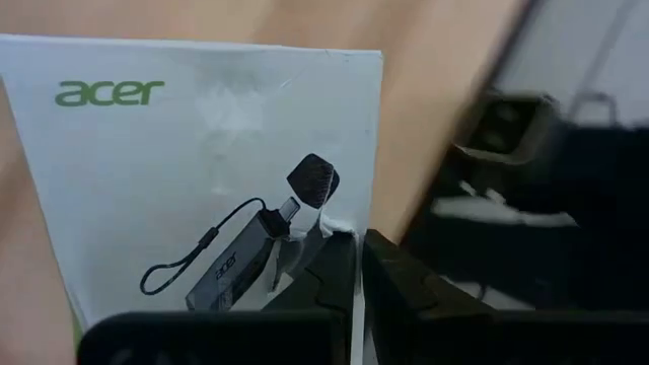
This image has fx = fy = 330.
Question: quick q: pixel (47, 264) under 100 millimetres from the cam?
Answer: Nope

Question: quick q: pixel (435, 287) under 28 millimetres from the cam?
Answer: Nope

Question: quick q: pixel (505, 141) under 100 millimetres from the cam?
Answer: Nope

Question: quick q: pixel (524, 136) under 110 millimetres from the cam?
Answer: Nope

Question: quick q: pixel (552, 125) under 100 millimetres from the cam?
Answer: Nope

